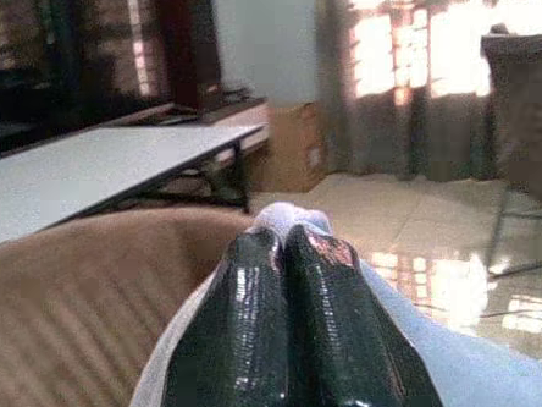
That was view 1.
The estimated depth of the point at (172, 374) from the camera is 0.064 metres.
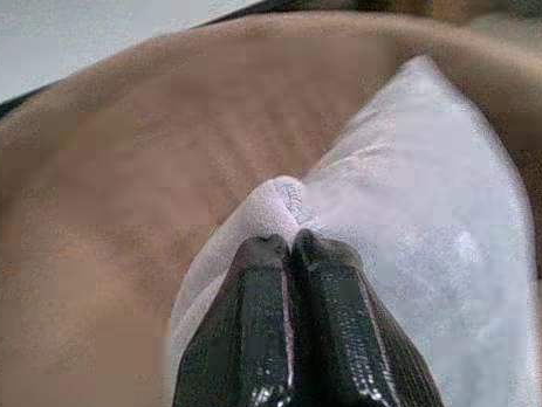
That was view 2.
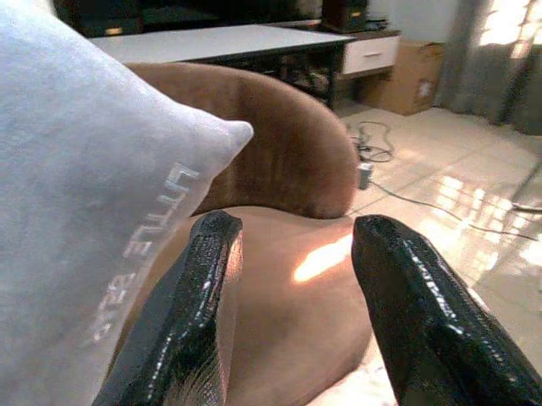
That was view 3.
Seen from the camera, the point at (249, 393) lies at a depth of 0.488 metres.
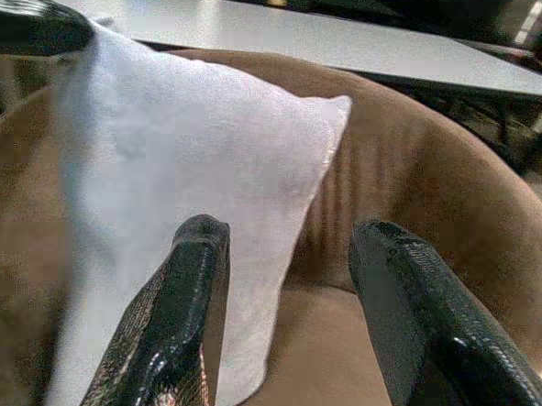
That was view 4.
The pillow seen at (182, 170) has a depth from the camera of 0.315 metres.
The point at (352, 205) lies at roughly 0.624 metres from the camera.
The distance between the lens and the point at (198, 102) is 0.307 metres.
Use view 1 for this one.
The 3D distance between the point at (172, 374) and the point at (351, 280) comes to 0.030 metres.
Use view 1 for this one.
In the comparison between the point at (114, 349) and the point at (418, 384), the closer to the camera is the point at (418, 384).
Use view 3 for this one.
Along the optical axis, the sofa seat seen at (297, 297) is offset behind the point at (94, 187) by 0.393 metres.
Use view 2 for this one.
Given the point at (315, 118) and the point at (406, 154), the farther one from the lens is the point at (315, 118).
